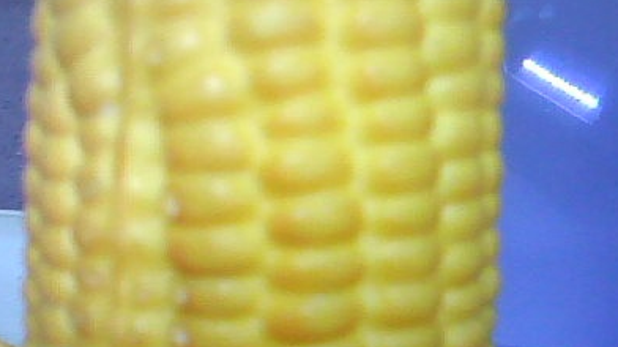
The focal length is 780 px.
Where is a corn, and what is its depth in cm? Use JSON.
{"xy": [264, 180], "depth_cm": 7.2}
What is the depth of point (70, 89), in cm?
7.7
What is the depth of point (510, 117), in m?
0.857
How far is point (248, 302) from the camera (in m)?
0.073
